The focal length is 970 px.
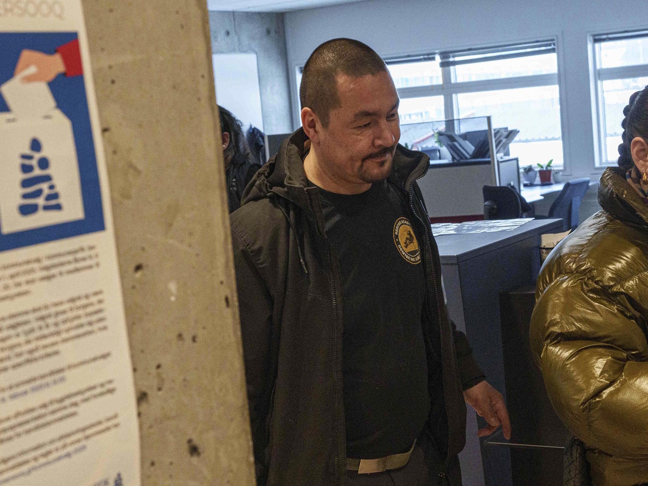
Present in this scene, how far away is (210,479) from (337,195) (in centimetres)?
129

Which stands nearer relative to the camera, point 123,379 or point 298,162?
point 123,379

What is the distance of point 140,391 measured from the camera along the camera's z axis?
0.69m

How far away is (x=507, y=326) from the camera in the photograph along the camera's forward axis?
253 cm

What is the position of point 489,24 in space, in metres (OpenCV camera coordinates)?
(1.78, -2.34, 10.50)

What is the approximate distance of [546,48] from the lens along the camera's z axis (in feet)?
33.8

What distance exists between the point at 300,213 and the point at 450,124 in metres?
6.46

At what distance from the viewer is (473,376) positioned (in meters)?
2.19

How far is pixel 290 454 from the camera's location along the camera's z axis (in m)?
1.82

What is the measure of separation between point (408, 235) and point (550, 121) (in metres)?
8.91

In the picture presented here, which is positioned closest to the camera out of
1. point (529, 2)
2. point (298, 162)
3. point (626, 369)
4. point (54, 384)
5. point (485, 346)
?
point (54, 384)

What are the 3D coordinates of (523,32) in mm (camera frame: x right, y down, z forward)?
(2103, -2220, 10309)

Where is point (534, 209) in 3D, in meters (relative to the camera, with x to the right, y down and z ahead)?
(1.66, -0.26, 7.67)

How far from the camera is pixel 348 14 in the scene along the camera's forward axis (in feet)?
37.2

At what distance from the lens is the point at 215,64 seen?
35.9 feet

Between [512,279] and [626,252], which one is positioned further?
[512,279]

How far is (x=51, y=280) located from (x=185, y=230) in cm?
15

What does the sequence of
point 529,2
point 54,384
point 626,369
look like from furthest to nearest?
point 529,2
point 626,369
point 54,384

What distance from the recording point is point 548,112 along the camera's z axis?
415 inches

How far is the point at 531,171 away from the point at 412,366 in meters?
8.44

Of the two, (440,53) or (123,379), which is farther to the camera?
(440,53)

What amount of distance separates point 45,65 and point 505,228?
2296 millimetres

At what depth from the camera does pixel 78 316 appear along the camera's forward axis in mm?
626
